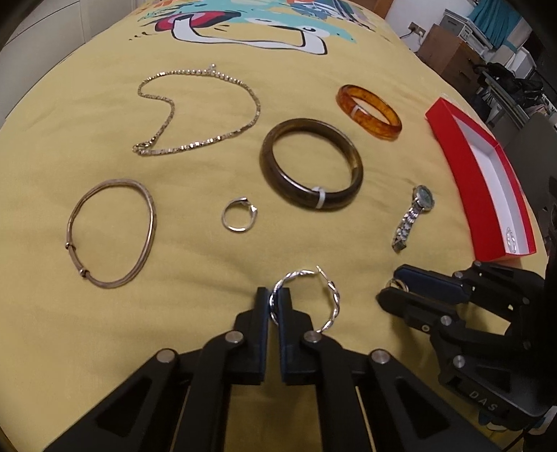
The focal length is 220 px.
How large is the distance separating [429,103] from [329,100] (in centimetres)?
22.5

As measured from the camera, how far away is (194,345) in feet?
0.300

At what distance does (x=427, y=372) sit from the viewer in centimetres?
10.3

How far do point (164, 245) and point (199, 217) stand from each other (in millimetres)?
26

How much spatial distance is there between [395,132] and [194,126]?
0.587ft

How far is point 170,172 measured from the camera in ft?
0.406

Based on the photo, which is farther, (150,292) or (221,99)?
(221,99)

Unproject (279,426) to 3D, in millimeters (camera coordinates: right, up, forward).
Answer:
(1, -106, 81)

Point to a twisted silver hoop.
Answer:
(332, 303)

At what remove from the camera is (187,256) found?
0.108 m

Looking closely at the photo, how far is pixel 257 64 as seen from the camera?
194 mm

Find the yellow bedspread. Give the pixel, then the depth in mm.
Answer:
(190, 252), 109 mm

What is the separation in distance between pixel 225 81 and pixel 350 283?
0.199m

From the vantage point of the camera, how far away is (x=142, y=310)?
0.092 metres

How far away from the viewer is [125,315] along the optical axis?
0.289ft

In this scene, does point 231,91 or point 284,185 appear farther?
point 231,91

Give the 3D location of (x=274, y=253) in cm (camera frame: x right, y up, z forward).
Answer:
(-0.2, -1.5, 11.9)

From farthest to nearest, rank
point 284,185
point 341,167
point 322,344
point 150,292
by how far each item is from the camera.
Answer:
point 341,167 → point 284,185 → point 150,292 → point 322,344

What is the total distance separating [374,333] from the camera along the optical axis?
0.111m
